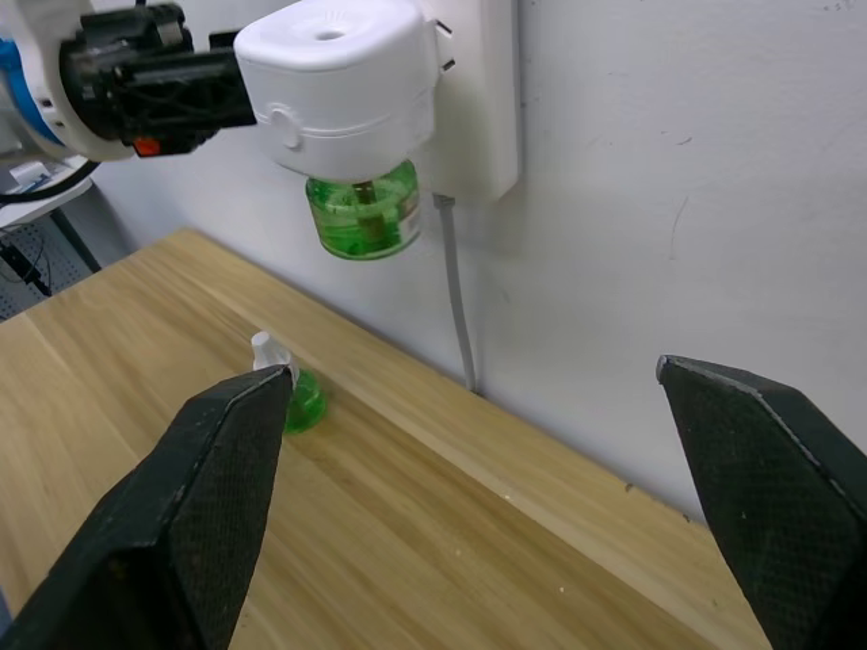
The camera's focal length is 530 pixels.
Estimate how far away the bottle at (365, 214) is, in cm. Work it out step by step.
True span ≈ 4.0 cm
Edge pixels: (316, 224), (417, 205)
Span in pixels = √((417 − 316)² + (224 − 205)²) = 103 px
Depth = focal length × true span / span in pixels = 530 × 4.0 / 103 = 20.6 cm
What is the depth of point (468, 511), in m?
0.29
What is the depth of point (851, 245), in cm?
15.6
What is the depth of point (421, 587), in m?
0.26
